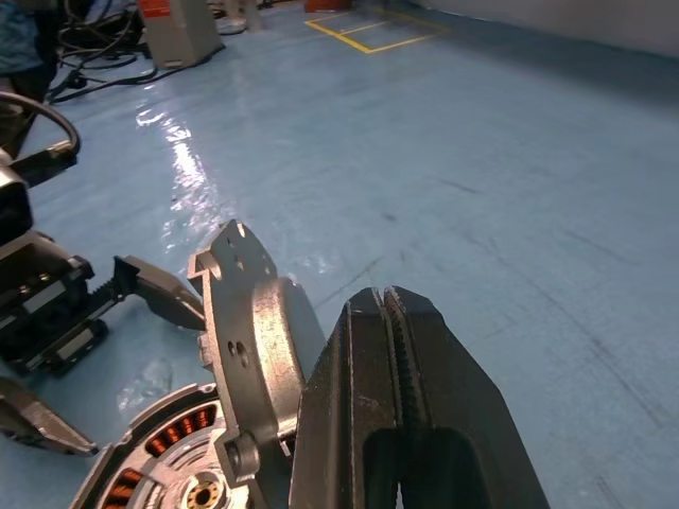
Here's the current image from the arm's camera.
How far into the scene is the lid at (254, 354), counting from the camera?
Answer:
106 millimetres
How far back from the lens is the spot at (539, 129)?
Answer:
367 millimetres
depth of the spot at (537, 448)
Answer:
168 millimetres
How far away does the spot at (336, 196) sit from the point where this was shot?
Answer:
326 millimetres
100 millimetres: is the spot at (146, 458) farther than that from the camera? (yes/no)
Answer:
Yes
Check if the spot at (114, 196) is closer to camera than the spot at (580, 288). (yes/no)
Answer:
No
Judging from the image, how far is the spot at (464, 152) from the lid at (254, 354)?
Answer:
301 millimetres
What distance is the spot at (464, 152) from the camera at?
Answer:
354 millimetres
